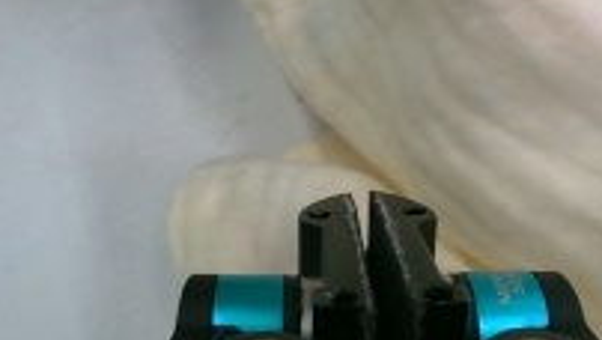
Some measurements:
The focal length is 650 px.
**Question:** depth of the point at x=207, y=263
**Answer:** About 5.8 in.

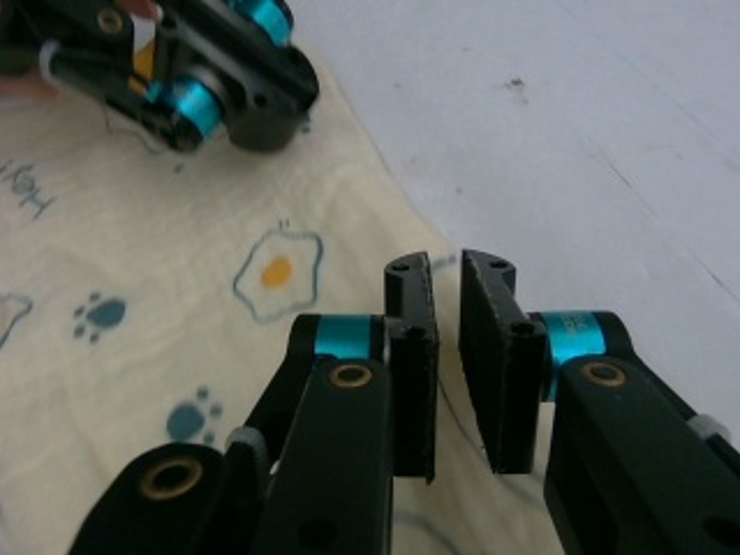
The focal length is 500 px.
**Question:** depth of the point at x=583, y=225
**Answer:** About 5.8 in.

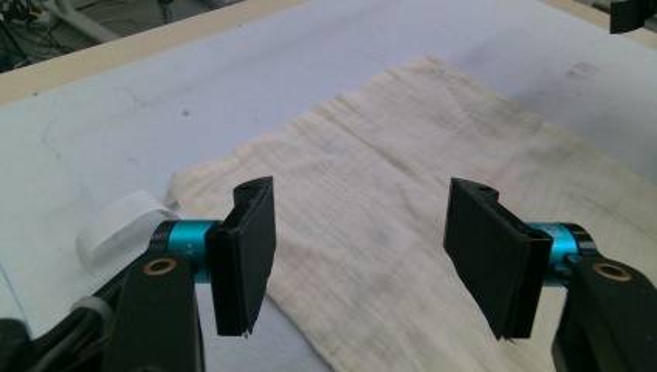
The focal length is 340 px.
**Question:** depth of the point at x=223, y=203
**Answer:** About 8.9 in.

